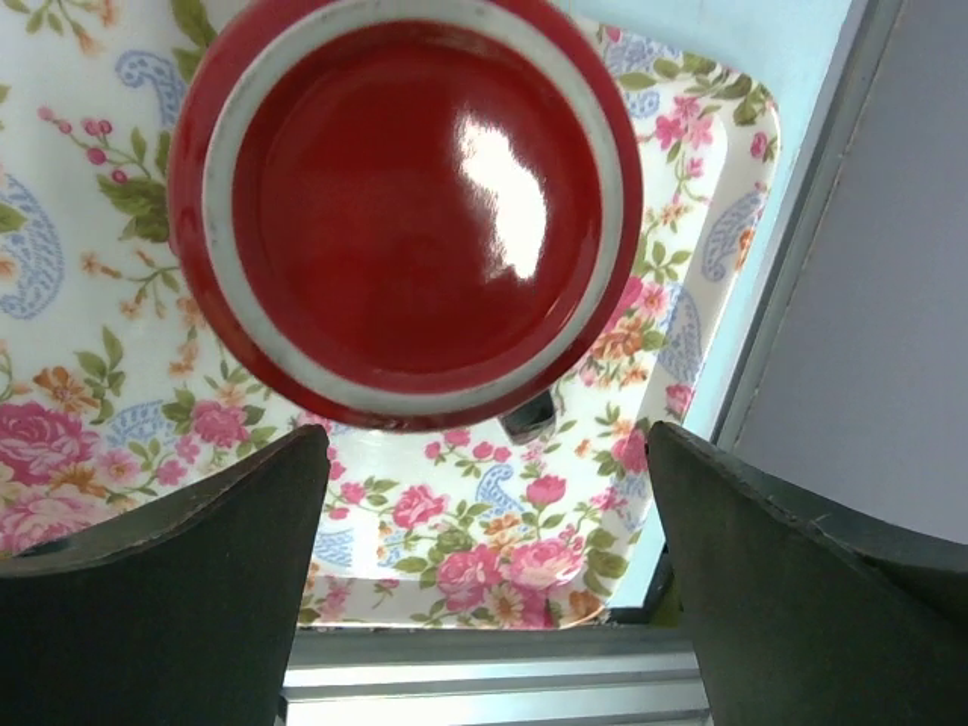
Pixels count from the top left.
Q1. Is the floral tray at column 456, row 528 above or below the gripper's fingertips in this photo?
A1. below

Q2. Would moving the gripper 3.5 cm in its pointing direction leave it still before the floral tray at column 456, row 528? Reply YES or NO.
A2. NO

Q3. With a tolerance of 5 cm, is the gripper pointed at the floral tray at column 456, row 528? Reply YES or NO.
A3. NO

